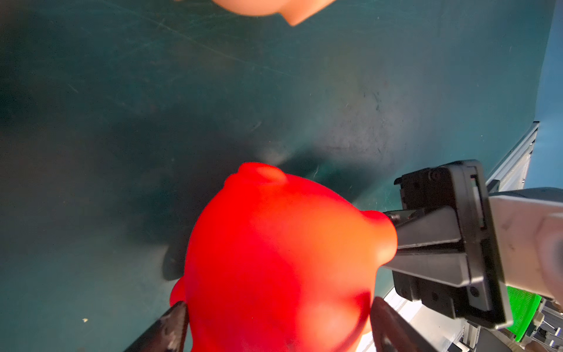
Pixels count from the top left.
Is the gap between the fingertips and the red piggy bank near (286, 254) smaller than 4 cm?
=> Yes.
